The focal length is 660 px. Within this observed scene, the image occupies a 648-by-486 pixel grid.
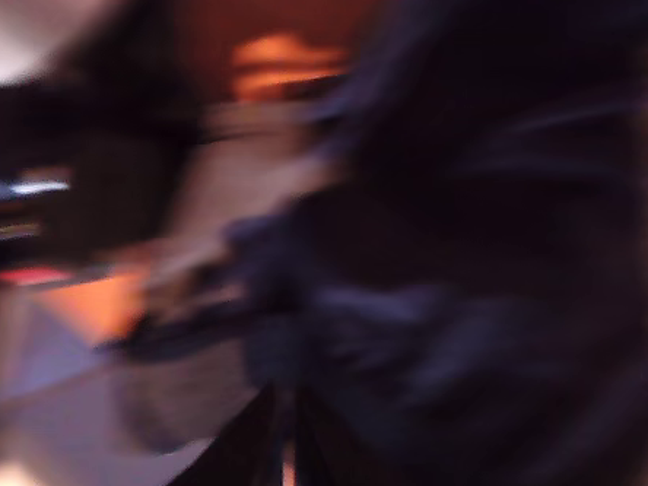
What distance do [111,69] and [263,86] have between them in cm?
7.0

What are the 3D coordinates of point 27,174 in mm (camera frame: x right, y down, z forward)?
(-62, -14, 135)

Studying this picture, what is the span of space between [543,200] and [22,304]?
200mm

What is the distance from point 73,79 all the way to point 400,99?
0.09m

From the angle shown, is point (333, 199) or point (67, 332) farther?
point (67, 332)

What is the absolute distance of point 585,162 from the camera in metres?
0.17

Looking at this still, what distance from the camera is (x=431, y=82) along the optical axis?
18.8 cm

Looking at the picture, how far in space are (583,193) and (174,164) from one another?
0.344 feet

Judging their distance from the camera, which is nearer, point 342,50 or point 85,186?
point 85,186

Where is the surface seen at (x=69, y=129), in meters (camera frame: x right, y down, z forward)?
(-0.054, -0.024, 0.138)

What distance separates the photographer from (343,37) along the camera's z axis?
20.0 centimetres

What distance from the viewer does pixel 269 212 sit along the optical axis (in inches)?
8.08

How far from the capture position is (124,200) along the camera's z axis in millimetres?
143

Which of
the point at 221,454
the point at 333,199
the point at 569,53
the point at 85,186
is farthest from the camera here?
the point at 333,199

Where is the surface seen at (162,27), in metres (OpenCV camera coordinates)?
(-0.038, -0.051, 0.157)

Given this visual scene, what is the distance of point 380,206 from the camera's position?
0.20m

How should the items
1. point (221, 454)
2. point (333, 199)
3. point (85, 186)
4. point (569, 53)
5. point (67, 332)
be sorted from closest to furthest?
point (221, 454)
point (85, 186)
point (569, 53)
point (333, 199)
point (67, 332)

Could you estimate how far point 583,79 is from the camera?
17.2 cm

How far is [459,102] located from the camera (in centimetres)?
18.7

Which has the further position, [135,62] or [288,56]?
[288,56]

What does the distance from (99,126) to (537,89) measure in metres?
0.11

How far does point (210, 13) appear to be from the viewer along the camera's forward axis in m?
0.21

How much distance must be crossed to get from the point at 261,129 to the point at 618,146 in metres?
0.10
